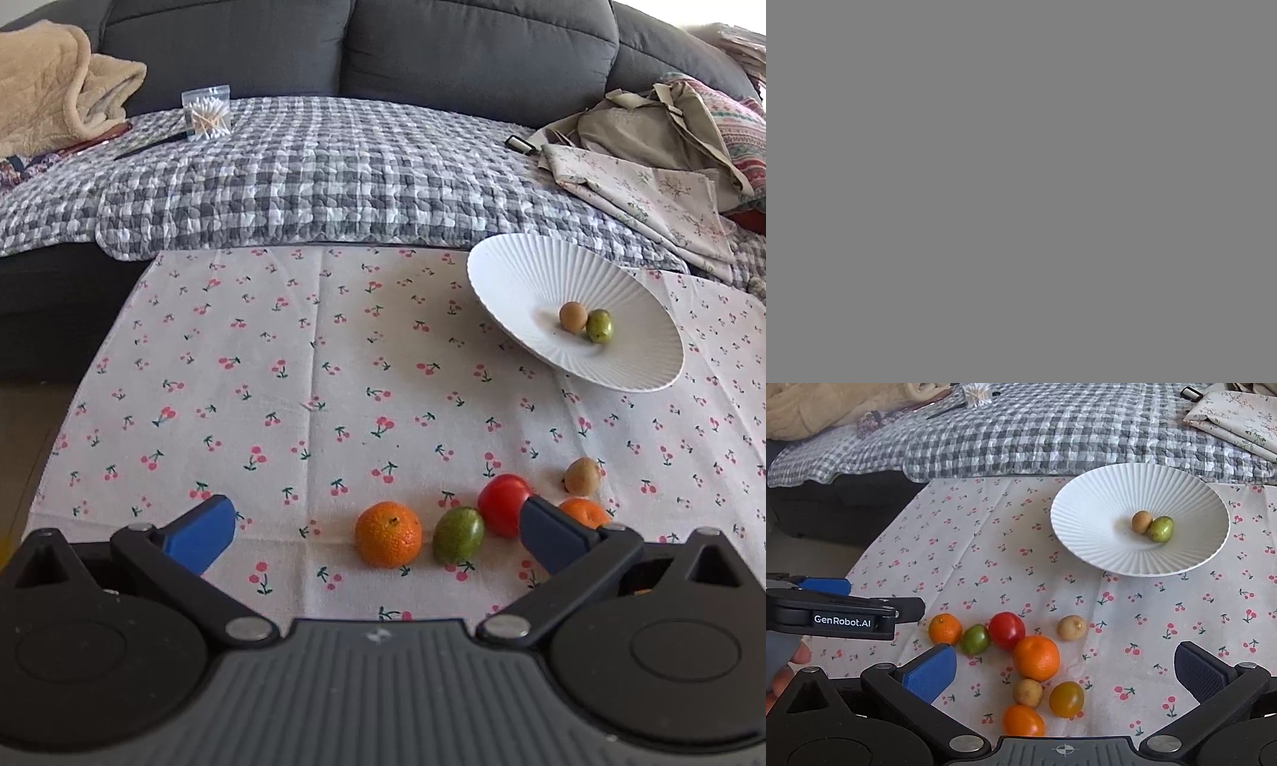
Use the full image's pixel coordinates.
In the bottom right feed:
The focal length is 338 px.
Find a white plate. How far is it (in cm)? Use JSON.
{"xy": [1102, 504], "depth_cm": 44.6}
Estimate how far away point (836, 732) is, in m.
0.05
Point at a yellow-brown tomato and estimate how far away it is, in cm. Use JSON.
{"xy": [1066, 699], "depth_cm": 26.6}
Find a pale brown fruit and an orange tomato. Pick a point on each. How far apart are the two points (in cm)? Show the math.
Pale brown fruit: pixel (1071, 628), depth ≈ 31.8 cm
Orange tomato: pixel (1023, 720), depth ≈ 25.3 cm
Gap across the image ≈ 7.8 cm
Depth gap = 31.8 − 25.3 = 6.5 cm
Total distance = √(gap across the image² + depth gap²) = √(7.8² + 6.5²) = 10.2 cm
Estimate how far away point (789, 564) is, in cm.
114.1
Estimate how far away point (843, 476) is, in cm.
74.0
